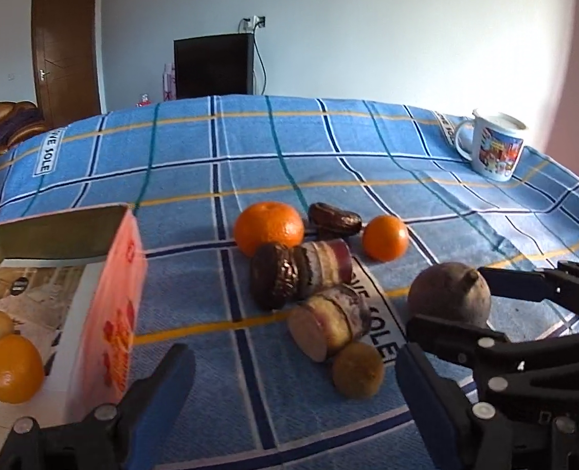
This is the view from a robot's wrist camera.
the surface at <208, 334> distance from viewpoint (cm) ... 16
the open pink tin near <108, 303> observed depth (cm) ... 13
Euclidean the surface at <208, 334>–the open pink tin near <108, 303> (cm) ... 6
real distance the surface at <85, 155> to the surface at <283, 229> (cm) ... 30
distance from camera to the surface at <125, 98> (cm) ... 296
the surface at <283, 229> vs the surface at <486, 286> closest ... surface at <486, 286>
